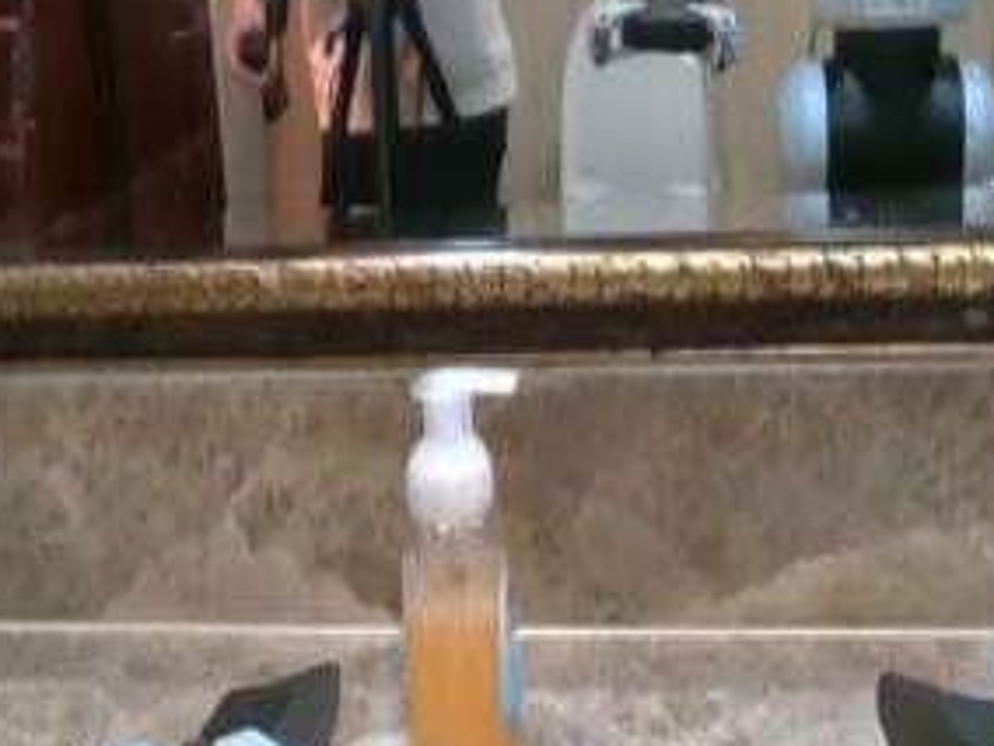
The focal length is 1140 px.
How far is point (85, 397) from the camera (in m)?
0.639
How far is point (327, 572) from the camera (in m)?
0.642
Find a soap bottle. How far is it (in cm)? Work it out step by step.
Location: (463, 695)
Opposite edges: (404, 590), (505, 590)
Apparent size = 505 - 404 = 101 px
True size ≈ 4.7 cm
Depth = focal length · true size / apparent size = 1140 · 4.7 / 101 = 53.0 cm
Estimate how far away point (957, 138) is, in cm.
124.4
